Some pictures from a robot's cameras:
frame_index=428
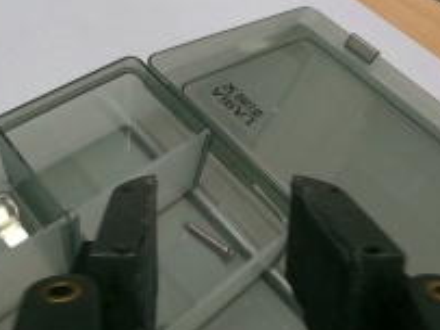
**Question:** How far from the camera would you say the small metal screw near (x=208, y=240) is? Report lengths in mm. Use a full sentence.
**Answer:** The depth of the small metal screw near (x=208, y=240) is 198 mm.

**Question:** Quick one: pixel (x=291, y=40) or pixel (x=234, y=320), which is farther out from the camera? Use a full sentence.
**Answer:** Comparing pixel (x=291, y=40) and pixel (x=234, y=320), the more distant object is pixel (x=291, y=40).

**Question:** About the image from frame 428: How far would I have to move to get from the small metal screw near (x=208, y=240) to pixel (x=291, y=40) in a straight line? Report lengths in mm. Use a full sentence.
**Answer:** In the real scene, the small metal screw near (x=208, y=240) and pixel (x=291, y=40) are separated by 133 mm, point to point.

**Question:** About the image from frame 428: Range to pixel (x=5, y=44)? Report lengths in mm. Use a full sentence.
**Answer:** Along the camera's viewing axis, pixel (x=5, y=44) is 241 mm out.

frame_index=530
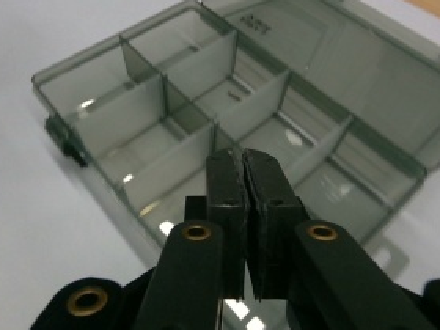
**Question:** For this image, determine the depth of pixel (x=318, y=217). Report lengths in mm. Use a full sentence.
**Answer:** Pixel (x=318, y=217) lies at roughly 205 mm from the camera.

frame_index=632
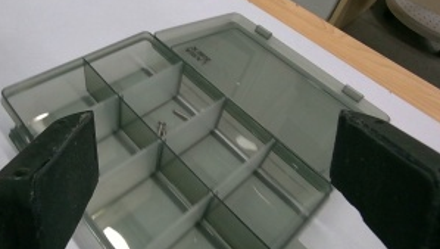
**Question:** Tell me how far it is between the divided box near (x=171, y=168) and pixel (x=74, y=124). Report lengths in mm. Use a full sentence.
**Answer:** The 3D distance between the divided box near (x=171, y=168) and pixel (x=74, y=124) comes to 138 mm.

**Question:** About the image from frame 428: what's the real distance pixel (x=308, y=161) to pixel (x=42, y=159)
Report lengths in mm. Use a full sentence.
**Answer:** The estimated distance from pixel (x=42, y=159) to pixel (x=308, y=161) is 123 mm.

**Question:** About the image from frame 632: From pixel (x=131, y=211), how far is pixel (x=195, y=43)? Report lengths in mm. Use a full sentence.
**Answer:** Between pixel (x=131, y=211) and pixel (x=195, y=43), the distance is 176 mm.

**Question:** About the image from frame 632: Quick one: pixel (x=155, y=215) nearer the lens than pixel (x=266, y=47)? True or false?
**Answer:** True.

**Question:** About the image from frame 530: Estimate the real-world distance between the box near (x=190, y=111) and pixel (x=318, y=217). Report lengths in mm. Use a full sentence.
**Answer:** Going straight from the box near (x=190, y=111) to pixel (x=318, y=217) covers 98 mm.

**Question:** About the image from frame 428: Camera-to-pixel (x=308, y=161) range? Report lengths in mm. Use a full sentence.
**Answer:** The range from the camera to pixel (x=308, y=161) is 230 mm.

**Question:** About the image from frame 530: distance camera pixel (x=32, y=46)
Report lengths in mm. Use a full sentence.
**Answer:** The estimated depth of pixel (x=32, y=46) from the camera is 273 mm.

